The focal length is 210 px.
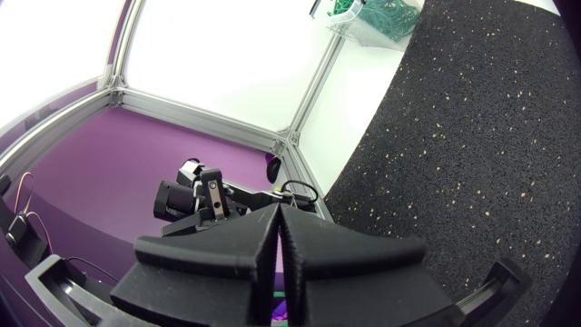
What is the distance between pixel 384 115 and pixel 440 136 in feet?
0.48

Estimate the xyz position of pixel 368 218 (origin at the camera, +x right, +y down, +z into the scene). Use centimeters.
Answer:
(16.4, 12.4, 35.6)

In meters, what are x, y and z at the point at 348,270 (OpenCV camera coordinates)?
(0.014, 0.025, 0.038)

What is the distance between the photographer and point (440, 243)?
0.20 meters

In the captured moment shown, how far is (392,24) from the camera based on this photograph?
0.33 meters

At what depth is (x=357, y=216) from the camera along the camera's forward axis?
1.263 feet

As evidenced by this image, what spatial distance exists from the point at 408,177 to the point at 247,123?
59.6cm

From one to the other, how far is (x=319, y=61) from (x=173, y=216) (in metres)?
0.70

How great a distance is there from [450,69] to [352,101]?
30.3cm

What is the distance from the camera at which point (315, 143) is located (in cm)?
66.3

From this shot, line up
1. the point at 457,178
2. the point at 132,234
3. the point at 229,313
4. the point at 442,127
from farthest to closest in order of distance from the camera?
the point at 132,234 → the point at 442,127 → the point at 457,178 → the point at 229,313

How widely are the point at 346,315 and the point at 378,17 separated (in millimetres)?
457

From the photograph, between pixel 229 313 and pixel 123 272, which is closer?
pixel 229 313

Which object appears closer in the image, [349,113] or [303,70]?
[349,113]

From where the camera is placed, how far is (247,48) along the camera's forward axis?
2.129ft

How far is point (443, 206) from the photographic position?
22.1cm

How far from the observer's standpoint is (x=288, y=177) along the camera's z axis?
0.70 metres

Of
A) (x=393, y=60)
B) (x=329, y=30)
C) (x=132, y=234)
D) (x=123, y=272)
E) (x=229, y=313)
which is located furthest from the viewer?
(x=132, y=234)

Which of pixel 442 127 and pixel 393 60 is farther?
pixel 393 60

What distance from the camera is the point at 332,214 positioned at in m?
0.46

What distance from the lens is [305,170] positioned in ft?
2.06

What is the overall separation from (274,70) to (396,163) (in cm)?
54.4

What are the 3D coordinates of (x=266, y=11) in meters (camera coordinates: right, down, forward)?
(-0.054, -0.492, 0.592)
